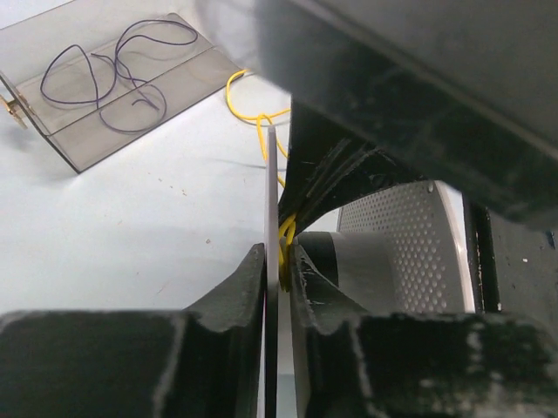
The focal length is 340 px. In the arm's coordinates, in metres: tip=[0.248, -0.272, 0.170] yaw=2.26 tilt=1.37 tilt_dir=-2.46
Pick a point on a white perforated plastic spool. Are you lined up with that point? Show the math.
White perforated plastic spool: pixel (411, 218)
Where the gripper would land if it went straight down: (274, 319)
Error right in the image ≈ 0.056 m
Error up in the image ≈ 0.010 m
Image right, in the arm's axes = (cos(yaw), sin(yaw)) = (cos(2.26), sin(2.26)) = (-0.636, 0.772)
Image up, in the arm's axes = (-sin(yaw), cos(yaw)) = (-0.772, -0.636)
Move = error right × image right + error up × image up = 0.056 × (-0.636, 0.772) + 0.010 × (-0.772, -0.636) = (-0.043, 0.037) m
New position = tip + move = (0.248, -0.272) + (-0.043, 0.037) = (0.205, -0.235) m
Distance to move = √((-0.043)² + 0.037²) = 0.057 m
Lined up (within 0.02 m)? 0.057 ≥ 0.02, so no
